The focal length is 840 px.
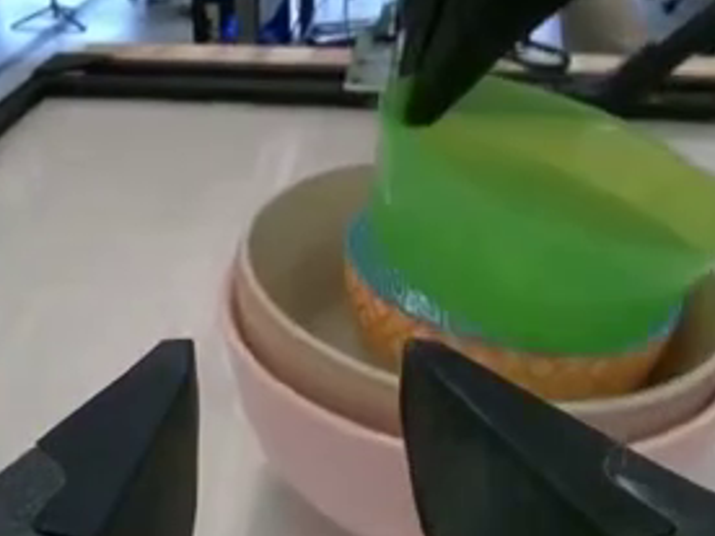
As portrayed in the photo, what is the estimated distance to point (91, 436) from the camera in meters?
0.075

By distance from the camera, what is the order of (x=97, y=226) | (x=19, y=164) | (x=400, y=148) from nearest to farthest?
1. (x=400, y=148)
2. (x=97, y=226)
3. (x=19, y=164)

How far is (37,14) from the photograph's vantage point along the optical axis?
4.041 meters

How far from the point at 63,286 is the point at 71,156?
0.199 m

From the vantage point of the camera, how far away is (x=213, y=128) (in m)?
0.696

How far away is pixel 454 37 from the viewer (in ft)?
0.939

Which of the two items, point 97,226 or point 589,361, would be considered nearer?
point 589,361

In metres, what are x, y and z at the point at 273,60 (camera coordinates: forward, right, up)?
(0.829, -0.086, 0.207)

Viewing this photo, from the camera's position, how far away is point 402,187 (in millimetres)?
255

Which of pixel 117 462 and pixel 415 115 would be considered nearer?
pixel 117 462

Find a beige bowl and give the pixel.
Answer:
(294, 291)

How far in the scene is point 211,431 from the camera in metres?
0.378

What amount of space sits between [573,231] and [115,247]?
0.348m

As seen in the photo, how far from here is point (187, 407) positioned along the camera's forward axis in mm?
91

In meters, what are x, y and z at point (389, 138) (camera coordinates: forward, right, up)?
(0.276, 0.009, 0.042)

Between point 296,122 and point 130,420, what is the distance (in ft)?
2.128

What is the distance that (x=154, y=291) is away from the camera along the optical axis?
474 mm

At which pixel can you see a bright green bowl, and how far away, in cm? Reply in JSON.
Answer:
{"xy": [542, 226], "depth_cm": 24.0}

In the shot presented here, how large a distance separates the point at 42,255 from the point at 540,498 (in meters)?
0.481
